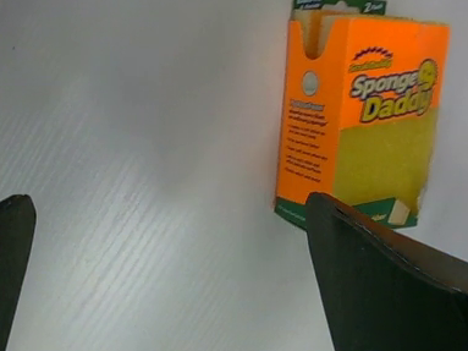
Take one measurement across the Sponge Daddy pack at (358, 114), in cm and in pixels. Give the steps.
Real span ≈ 8.4 cm
Endpoints: (284, 107), (436, 122)
Span in pixels = √((436 − 284)² + (122 − 107)²) = 153 px
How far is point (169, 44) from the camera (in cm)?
25.0
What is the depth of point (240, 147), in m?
0.28
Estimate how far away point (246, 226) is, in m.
0.29
